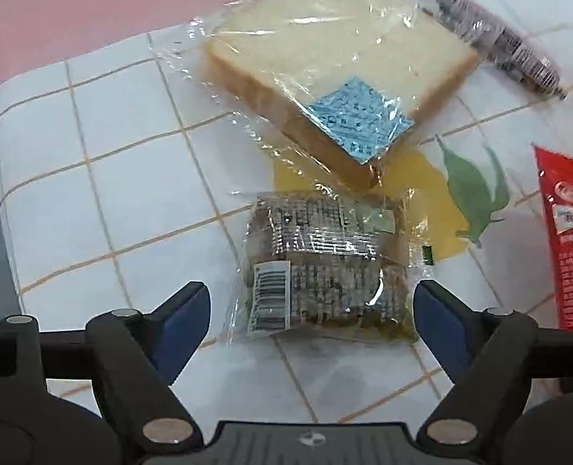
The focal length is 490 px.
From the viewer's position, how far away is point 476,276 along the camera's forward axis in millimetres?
203

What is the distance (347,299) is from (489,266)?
0.251 ft

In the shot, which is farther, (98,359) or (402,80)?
(402,80)

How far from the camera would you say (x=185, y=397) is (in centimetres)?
17.4

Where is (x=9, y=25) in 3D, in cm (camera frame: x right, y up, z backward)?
(-17.1, 12.0, -23.9)

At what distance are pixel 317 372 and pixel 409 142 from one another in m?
0.120

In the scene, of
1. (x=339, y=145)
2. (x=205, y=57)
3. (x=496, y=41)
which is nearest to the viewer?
(x=339, y=145)

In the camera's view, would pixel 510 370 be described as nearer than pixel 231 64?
Yes

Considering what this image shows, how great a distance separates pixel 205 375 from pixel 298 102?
0.113m

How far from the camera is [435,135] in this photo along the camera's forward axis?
232 mm

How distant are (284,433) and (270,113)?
0.512ft

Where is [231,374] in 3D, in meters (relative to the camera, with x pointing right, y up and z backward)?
(-0.021, -0.054, -0.179)

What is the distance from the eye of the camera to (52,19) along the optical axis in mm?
242

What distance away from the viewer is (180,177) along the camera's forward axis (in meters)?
0.209

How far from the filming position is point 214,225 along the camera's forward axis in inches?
7.92

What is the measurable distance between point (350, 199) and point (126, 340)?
124 millimetres

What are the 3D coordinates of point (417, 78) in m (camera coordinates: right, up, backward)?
(0.060, 0.071, -0.210)

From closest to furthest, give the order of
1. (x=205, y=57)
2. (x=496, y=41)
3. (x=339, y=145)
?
(x=339, y=145) < (x=205, y=57) < (x=496, y=41)

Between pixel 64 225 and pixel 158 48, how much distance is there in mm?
108

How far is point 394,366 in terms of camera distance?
0.607ft

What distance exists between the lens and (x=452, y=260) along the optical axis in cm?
20.5

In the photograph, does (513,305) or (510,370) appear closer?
(510,370)

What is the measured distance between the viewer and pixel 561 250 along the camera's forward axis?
0.171 m
